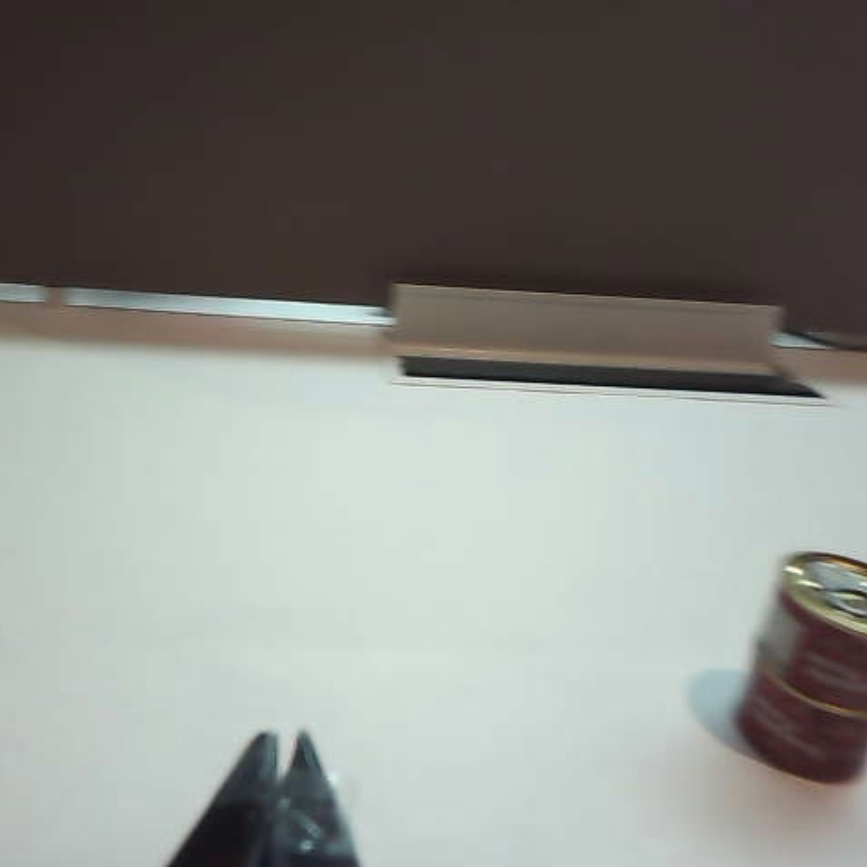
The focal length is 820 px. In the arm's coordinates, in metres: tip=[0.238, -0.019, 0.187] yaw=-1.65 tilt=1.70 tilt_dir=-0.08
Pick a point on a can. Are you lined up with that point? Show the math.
Can: at (844, 624)
Going straight down, the gripper lands: below the image
Gap right in the image: about 0.188 m
Gap up in the image: about 0.179 m
Image right, in the arm's axes = (cos(yaw), sin(yaw)) = (cos(-1.65), sin(-1.65)) = (-0.079, -0.997)
Image up, in the arm's axes = (-sin(yaw), cos(yaw)) = (0.997, -0.079)
Move = gap right * image right + gap up * image up = 0.188 * (-0.079, -0.997) + 0.179 * (0.997, -0.079) = (0.164, -0.202) m
New position = tip + move = (0.238, -0.019) + (0.164, -0.202) = (0.402, -0.221) m
Length of the move = sqrt(0.164^2 + (-0.202)^2) = 0.260 m
Lined up (within 0.02 m)? 0.260 >= 0.02, so no
